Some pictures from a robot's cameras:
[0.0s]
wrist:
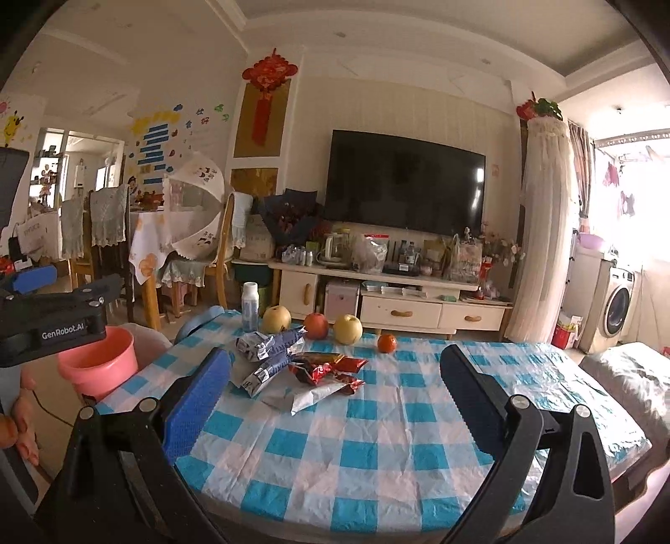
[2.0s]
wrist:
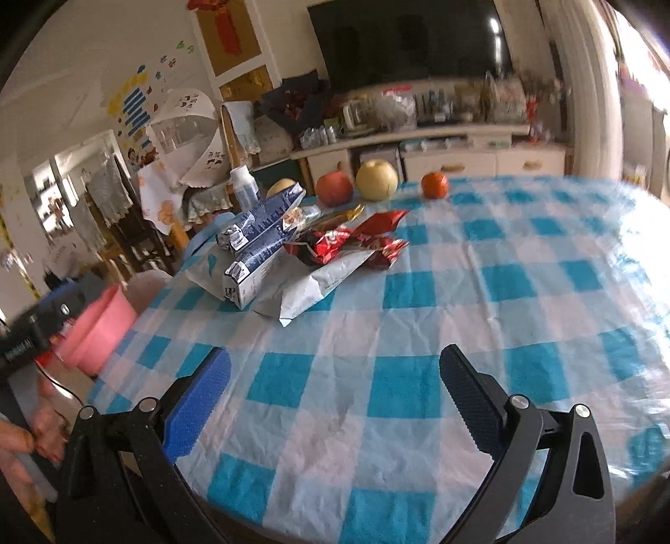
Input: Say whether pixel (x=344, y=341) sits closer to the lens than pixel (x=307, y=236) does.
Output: yep
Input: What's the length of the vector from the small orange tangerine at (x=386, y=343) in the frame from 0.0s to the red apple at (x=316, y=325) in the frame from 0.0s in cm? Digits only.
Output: 19.2
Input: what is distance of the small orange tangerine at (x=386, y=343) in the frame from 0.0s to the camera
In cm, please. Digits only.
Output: 64.9
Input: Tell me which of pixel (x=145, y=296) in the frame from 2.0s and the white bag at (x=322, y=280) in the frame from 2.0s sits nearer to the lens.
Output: white bag at (x=322, y=280) in the frame from 2.0s
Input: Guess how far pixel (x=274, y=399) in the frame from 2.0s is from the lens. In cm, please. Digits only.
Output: 20.1
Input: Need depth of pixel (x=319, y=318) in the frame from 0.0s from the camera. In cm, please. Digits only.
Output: 69.5
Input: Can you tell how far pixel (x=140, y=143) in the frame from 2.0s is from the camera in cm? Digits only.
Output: 175.2
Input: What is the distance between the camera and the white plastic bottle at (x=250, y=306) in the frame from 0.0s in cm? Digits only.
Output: 68.1
